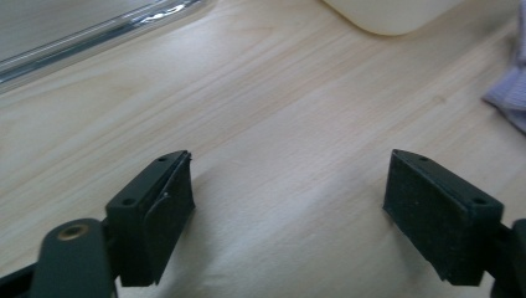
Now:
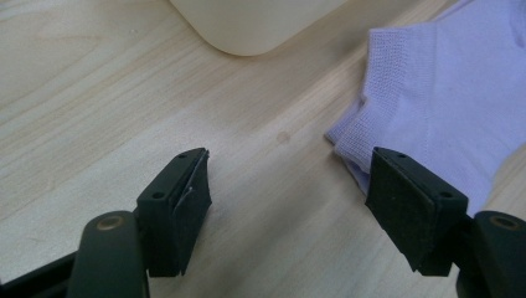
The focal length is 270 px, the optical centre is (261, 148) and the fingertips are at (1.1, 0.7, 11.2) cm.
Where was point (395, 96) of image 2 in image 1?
out of view
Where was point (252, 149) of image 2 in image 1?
[410, 107]
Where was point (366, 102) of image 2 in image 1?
out of view
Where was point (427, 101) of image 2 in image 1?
out of view
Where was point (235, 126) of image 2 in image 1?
[391, 89]
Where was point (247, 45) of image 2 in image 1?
[393, 24]
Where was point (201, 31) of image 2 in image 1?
[352, 17]
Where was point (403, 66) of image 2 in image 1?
out of view
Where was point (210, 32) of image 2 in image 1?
[359, 17]
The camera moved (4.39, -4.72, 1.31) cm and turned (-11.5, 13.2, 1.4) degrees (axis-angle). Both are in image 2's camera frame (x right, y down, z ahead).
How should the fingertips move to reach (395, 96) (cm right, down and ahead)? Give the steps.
Same point in image 1: out of view, so can't triangulate
Depth by eye ≈ 13.6 cm
Right of the camera = (x - centre x) × depth / focal length = (395 - 261) × 13.6 / 270 = 6.7 cm
Down from the camera = (y - centre y) × depth / focal length = (96 - 148) × 13.6 / 270 = -2.6 cm
From the fingertips = (right, down, depth) - fingertips = (6.7, -2.6, 13.6) - (1.1, 0.7, 11.2) = (5.6, -3.3, 2.4) cm
Between the fingers? no
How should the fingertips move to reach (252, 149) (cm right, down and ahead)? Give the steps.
Same point in image 1: (410, 107)
Lens distortion: small
Without the rotation = (410, 107) rotated by (11.5, -13.2, -1.4) degrees = (340, 53)
Disparity in y = 53 - 149 = -96 px
Pixels from centre = 53 - 148 = -95 px
Depth = (focal length × move down - pixels from centre × move ahead) / disparity = (270 × (-4.72) - (-95) × 1.31) / (-96) = (-1274.4 - (-124.45)) / (-96) = -1149.95 / (-96) = 12.0 cm
Right of the camera = (x - centre x) × depth / focal length = (252 - 261) × 12.0 / 270 = -0.4 cm
Down from the camera = (y - centre y) × depth / focal length = (149 - 148) × 12.0 / 270 = 0.0 cm
From the fingertips = (right, down, depth) - fingertips = (-0.4, 0.0, 12.0) - (1.1, 0.7, 11.2) = (-1.5, -0.7, 0.8) cm
Between the fingers? maybe
